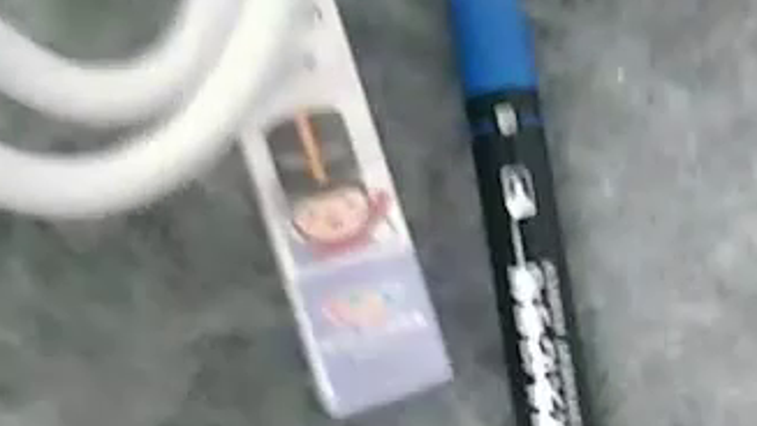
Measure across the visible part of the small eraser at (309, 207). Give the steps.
Physical size ≈ 1.7 cm
Edge pixels: (265, 221), (391, 182)
Apparent size = √((391 - 265)² + (221 - 182)²) = 132 px
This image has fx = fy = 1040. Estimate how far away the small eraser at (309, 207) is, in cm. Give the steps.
Distance from the camera = focal length · physical size / apparent size = 1040 · 1.7 / 132 = 13.4 cm
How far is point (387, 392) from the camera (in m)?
0.133
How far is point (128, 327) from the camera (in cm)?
14.2
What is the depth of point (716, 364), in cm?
14.9
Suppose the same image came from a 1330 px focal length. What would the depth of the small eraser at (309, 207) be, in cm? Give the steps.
Distance from the camera = focal length · physical size / apparent size = 1330 · 1.7 / 132 = 17.1 cm
